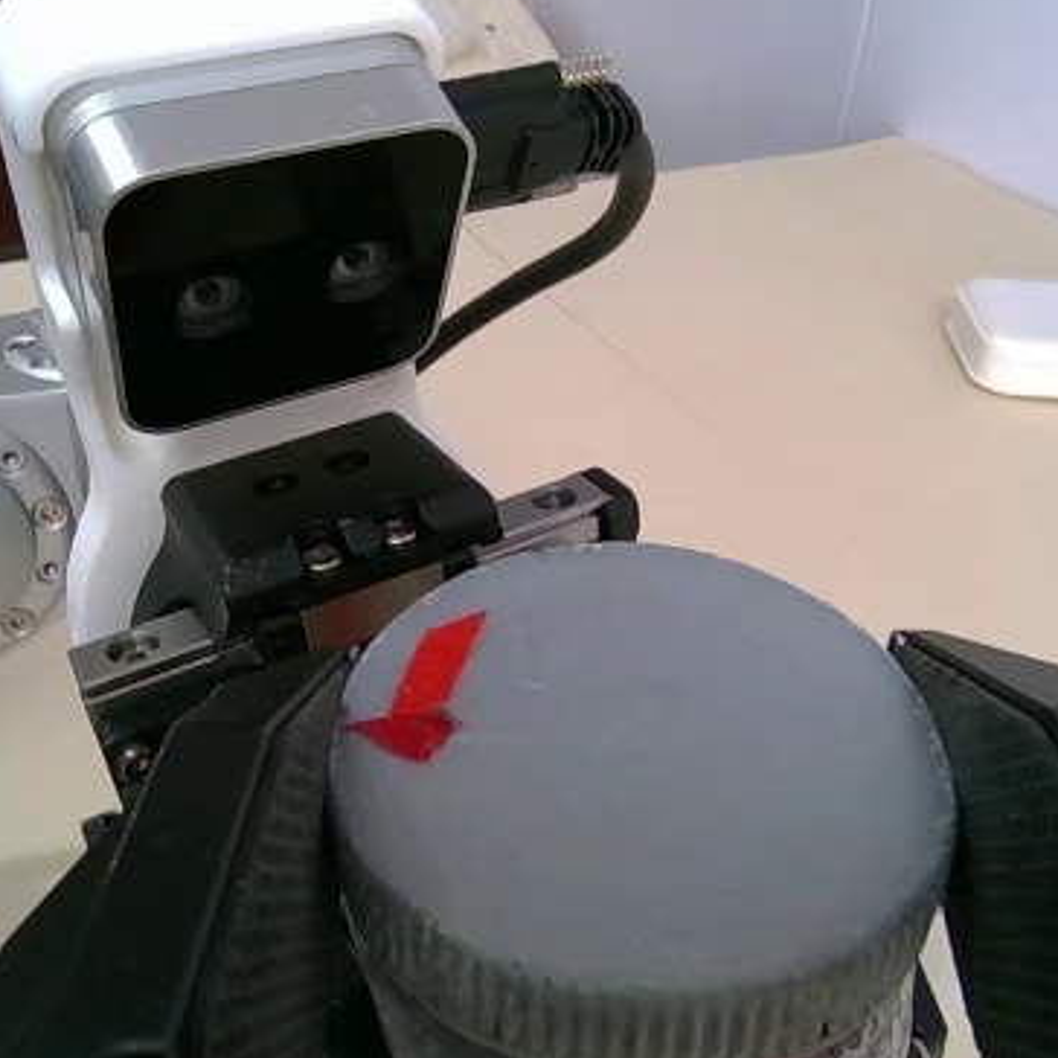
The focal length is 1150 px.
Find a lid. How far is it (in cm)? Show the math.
Pixel: (629, 783)
Endpoints: (332, 812), (951, 812)
Apparent size = 951 - 332 = 619 px
Real size ≈ 4.5 cm
Distance from the camera = focal length · real size / apparent size = 1150 · 4.5 / 619 = 8.4 cm
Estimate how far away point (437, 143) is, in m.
0.124
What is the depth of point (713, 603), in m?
0.101
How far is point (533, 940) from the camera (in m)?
0.074
